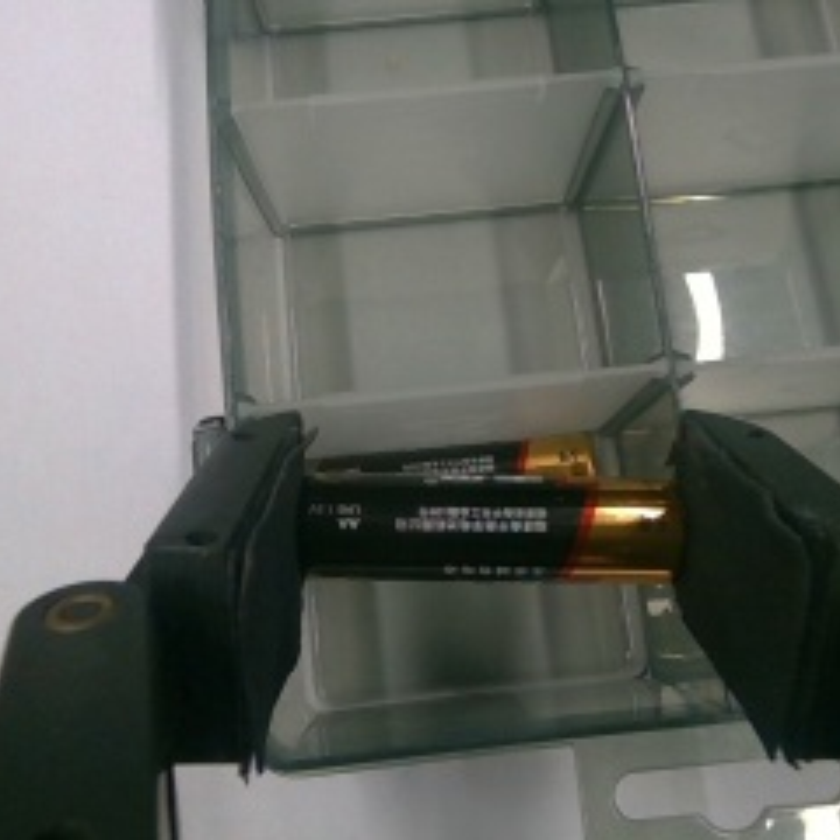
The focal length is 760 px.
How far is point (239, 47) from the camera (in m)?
0.168
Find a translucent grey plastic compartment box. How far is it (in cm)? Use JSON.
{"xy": [600, 215], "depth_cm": 14.7}
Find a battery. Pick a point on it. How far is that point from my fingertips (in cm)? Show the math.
Where the fingertips would meet: pixel (482, 464), depth ≈ 11.2 cm
Battery: pixel (390, 526), depth ≈ 8.4 cm
Ahead = object depth - fingertip depth = 8.4 - 11.2 = -2.8 cm
Right of the fingertips ≈ -1.2 cm
Down from the fingertips ≈ 0.5 cm
Total distance = √(ahead² + right² + down²) = √((-2.8)² + (-1.2)² + 0.5²) = 3.1 cm
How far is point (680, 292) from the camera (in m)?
0.155
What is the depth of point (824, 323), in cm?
15.4
